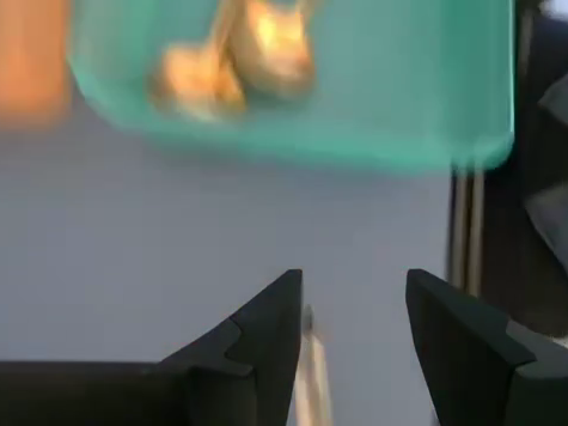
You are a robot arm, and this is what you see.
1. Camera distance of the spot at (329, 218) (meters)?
0.224 m.
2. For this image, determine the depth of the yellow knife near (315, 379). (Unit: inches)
8.4 in.
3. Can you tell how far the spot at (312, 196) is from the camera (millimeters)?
224 mm.
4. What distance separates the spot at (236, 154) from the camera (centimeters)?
21.9 cm.
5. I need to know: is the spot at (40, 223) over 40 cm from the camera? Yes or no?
No.
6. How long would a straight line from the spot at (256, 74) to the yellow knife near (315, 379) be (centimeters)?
16.6 cm.
